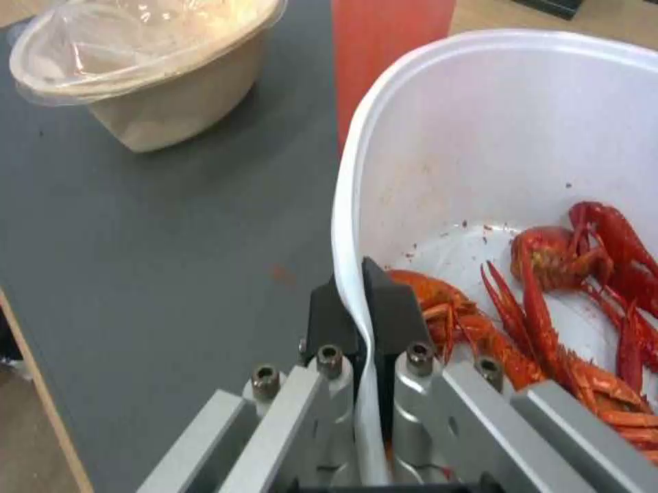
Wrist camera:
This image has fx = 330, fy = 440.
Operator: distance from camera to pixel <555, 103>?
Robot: 183 millimetres
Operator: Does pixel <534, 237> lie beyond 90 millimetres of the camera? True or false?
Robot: true
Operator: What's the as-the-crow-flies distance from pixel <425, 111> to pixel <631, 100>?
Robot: 106 millimetres
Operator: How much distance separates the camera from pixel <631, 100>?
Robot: 171 millimetres
